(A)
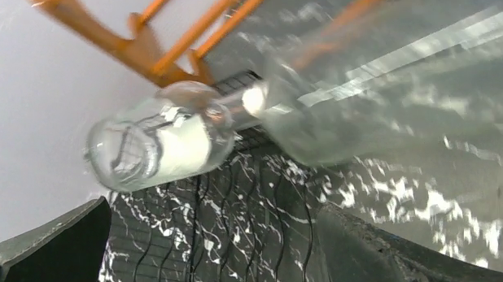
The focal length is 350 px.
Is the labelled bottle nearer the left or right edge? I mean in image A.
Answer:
left
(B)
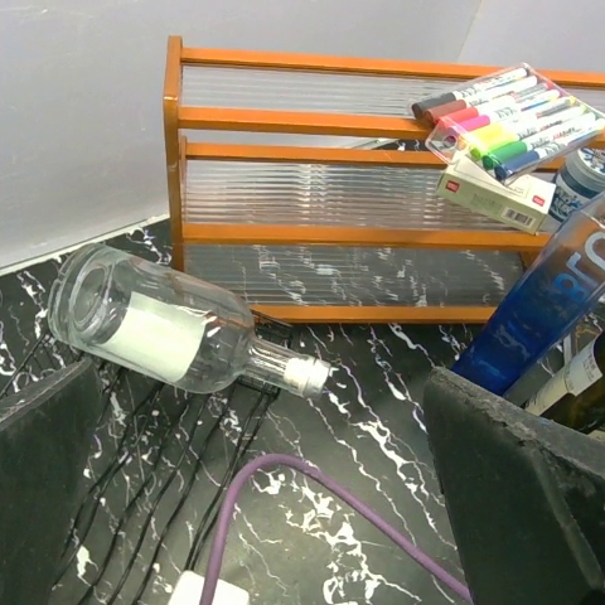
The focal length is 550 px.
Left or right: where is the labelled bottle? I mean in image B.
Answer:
left
